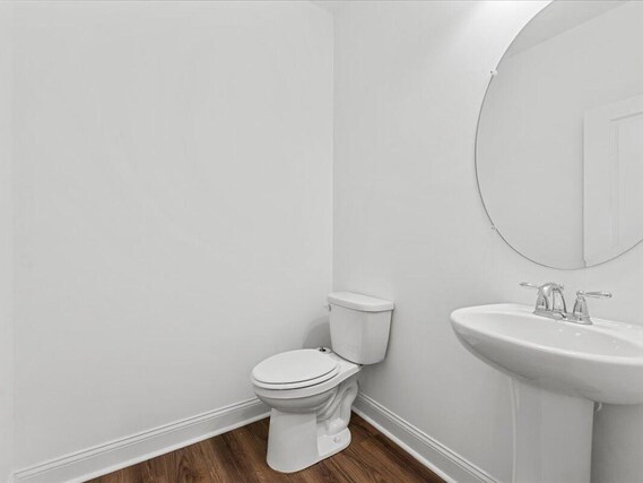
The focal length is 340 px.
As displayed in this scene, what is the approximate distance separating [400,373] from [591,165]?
121 cm

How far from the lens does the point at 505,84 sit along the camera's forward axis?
1238 millimetres

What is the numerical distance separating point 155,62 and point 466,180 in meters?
1.51

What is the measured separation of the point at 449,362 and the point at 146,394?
140cm

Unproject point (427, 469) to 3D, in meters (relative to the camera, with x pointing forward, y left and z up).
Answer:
(1.50, -0.47, -1.02)

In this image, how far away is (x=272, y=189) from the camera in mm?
1942

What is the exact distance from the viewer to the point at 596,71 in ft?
3.33

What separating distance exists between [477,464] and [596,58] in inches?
58.8

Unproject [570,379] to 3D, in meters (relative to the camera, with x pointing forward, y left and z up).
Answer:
(0.75, -0.56, -0.31)

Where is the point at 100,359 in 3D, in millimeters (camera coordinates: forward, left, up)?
(1498, 968, -514)

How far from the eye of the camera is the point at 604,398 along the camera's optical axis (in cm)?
76

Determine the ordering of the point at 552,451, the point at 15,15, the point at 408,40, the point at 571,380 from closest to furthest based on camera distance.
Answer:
the point at 571,380 < the point at 552,451 < the point at 15,15 < the point at 408,40

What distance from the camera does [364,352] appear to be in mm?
1709

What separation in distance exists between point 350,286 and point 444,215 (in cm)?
76

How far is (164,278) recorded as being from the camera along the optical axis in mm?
1640

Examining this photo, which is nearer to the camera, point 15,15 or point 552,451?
point 552,451

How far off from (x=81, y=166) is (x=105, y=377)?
0.92 metres

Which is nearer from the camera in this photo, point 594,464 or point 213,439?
point 594,464

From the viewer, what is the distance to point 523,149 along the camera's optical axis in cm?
120

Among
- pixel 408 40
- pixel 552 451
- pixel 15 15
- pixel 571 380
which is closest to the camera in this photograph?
pixel 571 380

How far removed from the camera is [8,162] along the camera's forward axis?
1.28 meters

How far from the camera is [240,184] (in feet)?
6.01
